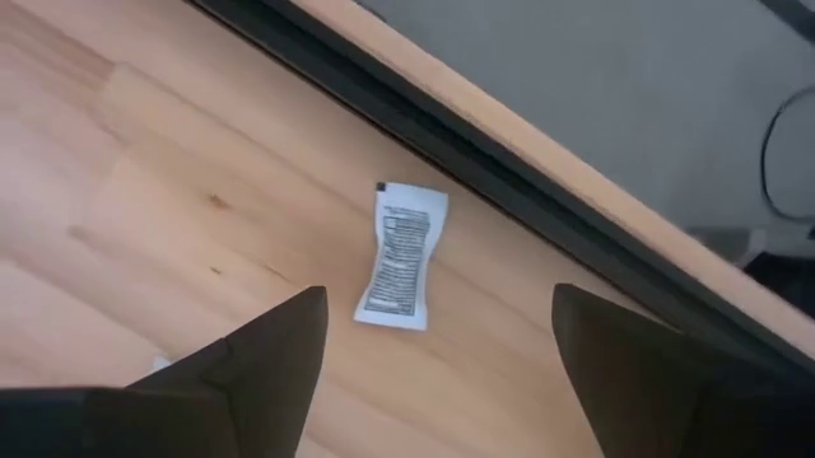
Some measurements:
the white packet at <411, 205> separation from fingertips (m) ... 0.08
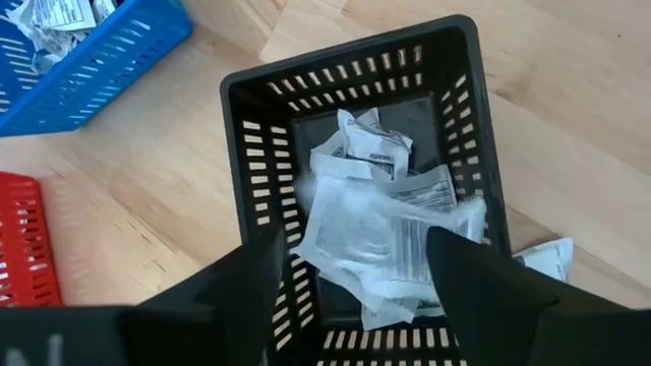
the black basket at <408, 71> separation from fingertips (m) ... 0.09
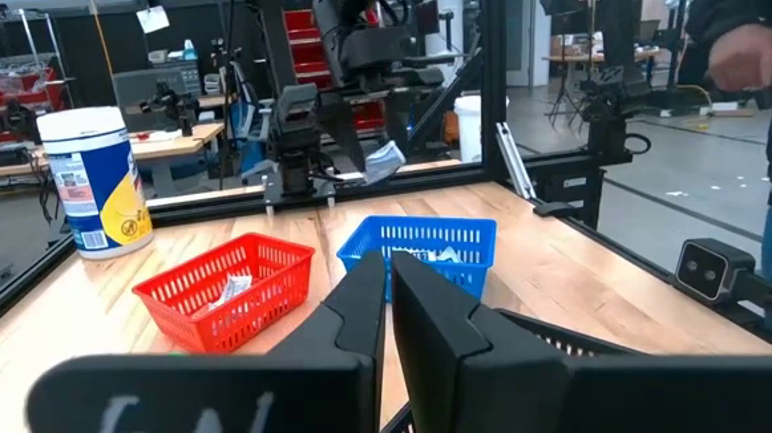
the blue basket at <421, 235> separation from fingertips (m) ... 0.40
